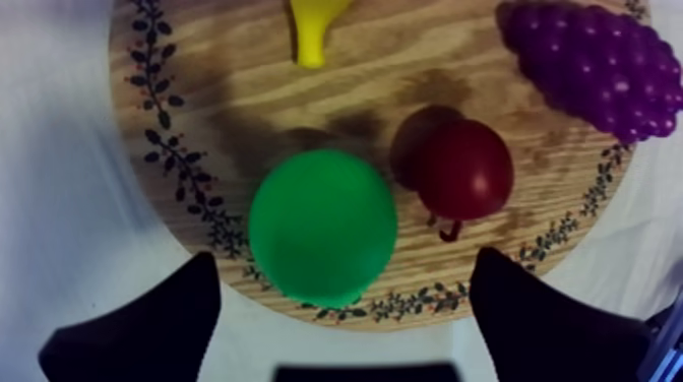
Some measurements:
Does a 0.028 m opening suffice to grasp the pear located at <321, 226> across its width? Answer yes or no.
no
